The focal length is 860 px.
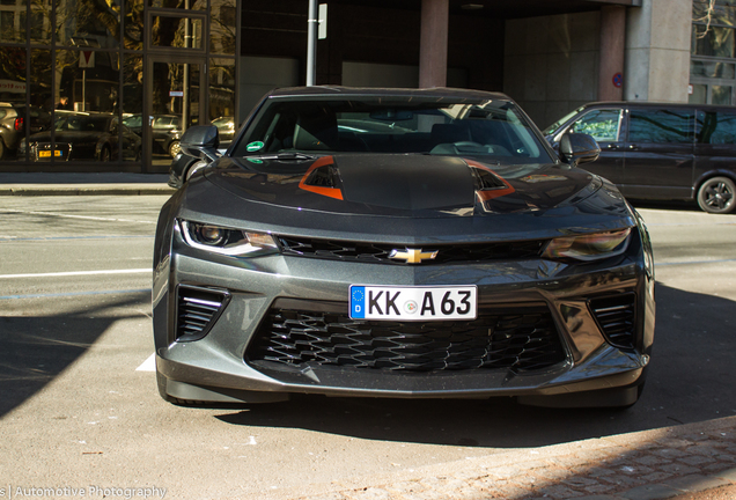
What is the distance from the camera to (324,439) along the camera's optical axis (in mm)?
3553

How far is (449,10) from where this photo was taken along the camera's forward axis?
2831cm

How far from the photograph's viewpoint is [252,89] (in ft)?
84.9

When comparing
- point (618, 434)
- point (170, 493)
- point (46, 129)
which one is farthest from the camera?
point (46, 129)

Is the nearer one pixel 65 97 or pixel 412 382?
pixel 412 382

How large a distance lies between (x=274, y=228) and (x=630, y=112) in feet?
42.9

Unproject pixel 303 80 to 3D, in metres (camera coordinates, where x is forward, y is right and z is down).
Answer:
(26.89, -2.01, -5.32)

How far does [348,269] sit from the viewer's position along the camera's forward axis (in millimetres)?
3199

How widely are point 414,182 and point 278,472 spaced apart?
1.34 metres

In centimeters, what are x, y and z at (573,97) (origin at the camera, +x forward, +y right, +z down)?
(2725, 653, -483)

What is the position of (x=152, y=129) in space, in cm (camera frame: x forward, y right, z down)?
(2023, -509, -285)

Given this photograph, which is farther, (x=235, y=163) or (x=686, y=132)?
(x=686, y=132)

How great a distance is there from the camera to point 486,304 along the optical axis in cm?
321

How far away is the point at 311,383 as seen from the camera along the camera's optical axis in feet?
10.6

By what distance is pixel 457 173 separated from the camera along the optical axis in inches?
152

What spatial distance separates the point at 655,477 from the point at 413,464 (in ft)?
2.89

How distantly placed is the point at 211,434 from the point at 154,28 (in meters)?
18.1

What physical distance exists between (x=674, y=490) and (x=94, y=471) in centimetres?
203

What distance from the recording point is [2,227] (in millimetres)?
10508

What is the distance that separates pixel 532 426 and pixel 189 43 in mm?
18349

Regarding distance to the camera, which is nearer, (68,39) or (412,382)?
(412,382)

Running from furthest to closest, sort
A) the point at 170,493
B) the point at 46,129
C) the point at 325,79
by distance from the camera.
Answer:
the point at 325,79 > the point at 46,129 > the point at 170,493

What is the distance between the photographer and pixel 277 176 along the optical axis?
3.89 meters
